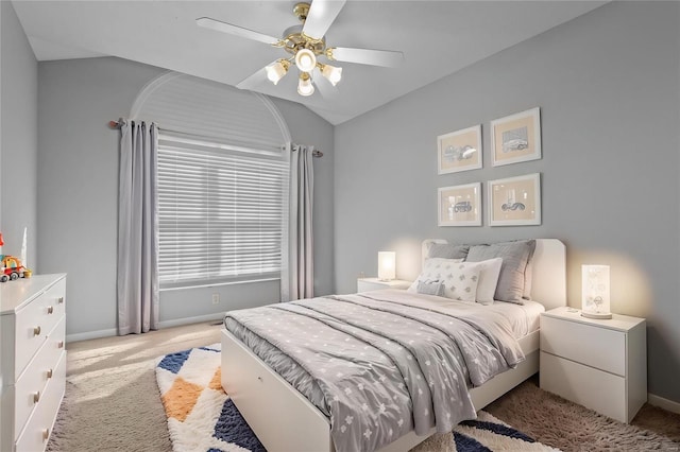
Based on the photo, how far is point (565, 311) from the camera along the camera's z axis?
2338 millimetres

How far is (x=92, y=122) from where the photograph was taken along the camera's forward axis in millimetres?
3367

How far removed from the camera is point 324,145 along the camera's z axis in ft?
16.2

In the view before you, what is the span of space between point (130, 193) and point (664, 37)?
180 inches

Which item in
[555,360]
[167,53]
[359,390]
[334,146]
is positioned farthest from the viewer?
[334,146]

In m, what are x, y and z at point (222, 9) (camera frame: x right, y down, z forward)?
(-0.83, -1.54, 2.34)

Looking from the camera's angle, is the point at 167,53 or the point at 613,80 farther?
the point at 167,53

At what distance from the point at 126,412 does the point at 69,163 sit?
2.52m

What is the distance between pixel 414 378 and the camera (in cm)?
146

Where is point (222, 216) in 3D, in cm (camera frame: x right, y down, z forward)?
(-147, -11, 414)

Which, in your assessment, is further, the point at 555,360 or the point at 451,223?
the point at 451,223

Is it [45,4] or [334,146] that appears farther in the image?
[334,146]

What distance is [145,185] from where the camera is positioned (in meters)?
3.56

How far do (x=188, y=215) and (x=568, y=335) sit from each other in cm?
381

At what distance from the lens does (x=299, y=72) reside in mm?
3273

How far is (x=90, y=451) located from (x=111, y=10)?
9.24ft

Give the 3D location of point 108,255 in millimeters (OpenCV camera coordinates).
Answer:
(-2407, 304, 3445)

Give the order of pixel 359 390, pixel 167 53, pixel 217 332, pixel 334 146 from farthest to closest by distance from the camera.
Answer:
pixel 334 146
pixel 217 332
pixel 167 53
pixel 359 390

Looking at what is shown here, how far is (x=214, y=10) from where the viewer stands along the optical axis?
236cm

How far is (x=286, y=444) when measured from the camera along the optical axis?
1.48 m

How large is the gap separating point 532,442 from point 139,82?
4.58 metres

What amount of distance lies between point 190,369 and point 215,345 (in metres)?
0.55

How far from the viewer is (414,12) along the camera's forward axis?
240cm
